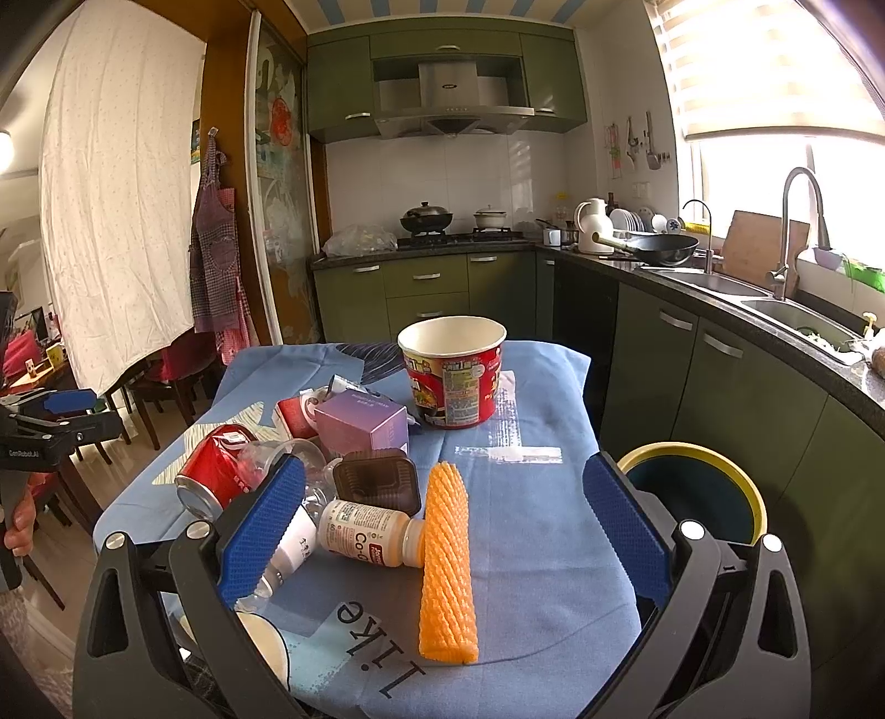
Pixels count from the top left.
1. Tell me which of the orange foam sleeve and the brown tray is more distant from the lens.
It's the brown tray.
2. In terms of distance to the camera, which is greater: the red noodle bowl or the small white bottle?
Looks like the red noodle bowl.
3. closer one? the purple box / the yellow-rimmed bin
The purple box sits closer.
